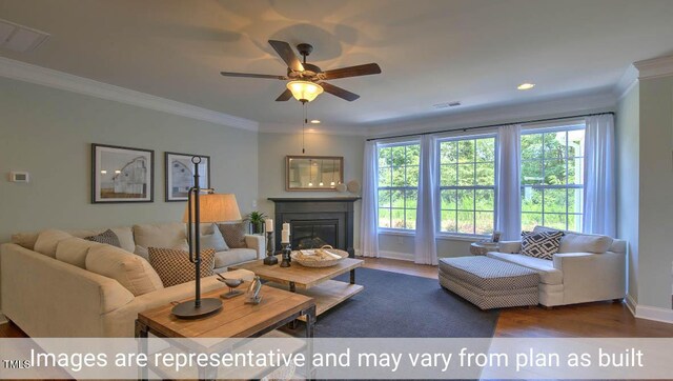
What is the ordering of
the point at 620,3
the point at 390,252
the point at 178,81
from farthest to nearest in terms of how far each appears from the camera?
the point at 390,252
the point at 178,81
the point at 620,3

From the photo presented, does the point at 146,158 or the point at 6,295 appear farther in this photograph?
the point at 146,158

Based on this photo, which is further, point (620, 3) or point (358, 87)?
point (358, 87)

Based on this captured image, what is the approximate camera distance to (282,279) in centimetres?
285

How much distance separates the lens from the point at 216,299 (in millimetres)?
1785

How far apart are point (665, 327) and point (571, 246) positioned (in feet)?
3.45

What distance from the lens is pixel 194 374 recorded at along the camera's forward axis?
156cm

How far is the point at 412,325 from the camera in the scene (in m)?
2.92

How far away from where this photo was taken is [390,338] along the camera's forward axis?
267cm

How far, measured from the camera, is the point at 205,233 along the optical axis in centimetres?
434

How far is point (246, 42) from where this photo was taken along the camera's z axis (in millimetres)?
2562

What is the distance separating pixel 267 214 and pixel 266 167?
2.81 feet

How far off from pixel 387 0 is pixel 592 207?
3961 mm

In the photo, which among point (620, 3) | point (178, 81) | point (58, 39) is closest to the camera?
point (620, 3)

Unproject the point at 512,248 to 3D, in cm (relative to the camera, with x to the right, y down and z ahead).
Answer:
(241, 80, 420)

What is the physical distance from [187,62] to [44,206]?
215 centimetres

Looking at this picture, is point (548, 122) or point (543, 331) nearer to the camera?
point (543, 331)

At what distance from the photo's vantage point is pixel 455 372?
7.16 ft

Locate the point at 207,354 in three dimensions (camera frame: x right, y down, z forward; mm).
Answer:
(-552, 701, 1315)

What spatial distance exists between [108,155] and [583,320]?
5.49 meters

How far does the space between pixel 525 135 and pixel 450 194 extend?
1.44 meters

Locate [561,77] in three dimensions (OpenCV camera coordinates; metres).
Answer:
(2.51, -1.26, 3.43)

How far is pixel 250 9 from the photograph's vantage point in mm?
2107
